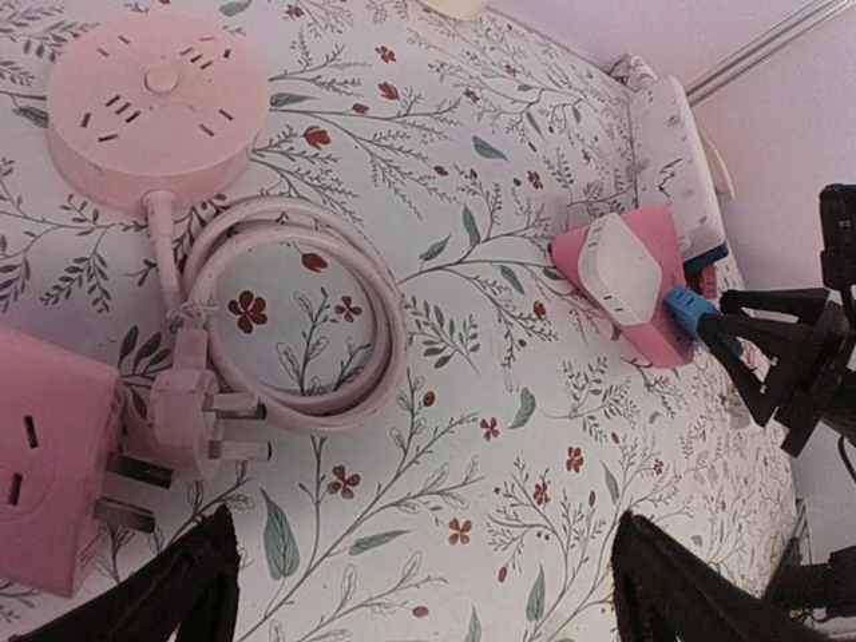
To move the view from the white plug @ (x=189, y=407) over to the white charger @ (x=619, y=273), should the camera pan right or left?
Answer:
Right.
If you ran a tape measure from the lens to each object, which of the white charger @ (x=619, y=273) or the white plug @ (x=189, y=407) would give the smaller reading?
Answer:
The white plug.
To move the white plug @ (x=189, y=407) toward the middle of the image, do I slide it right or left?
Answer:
Right.
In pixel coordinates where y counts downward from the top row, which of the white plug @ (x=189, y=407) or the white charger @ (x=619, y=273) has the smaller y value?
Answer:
The white charger.
